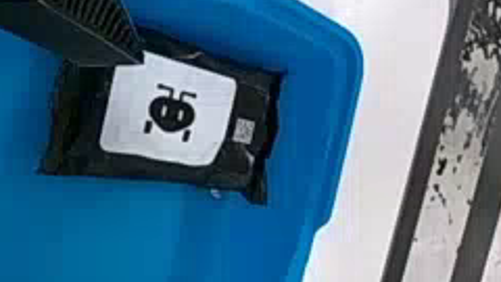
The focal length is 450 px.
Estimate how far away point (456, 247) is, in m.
2.113
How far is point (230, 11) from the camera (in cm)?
22.9
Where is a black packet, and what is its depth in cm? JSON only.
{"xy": [149, 134], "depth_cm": 24.6}
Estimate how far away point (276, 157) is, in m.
0.300
